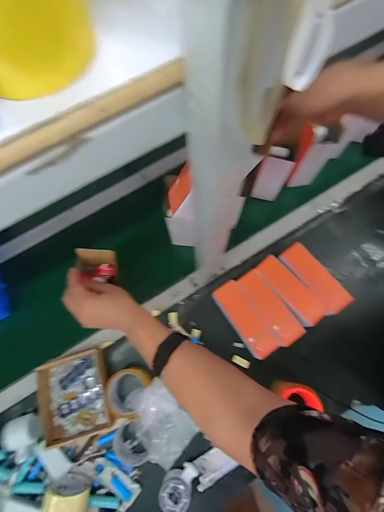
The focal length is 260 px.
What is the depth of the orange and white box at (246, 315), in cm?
62.0
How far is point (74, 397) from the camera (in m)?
0.567
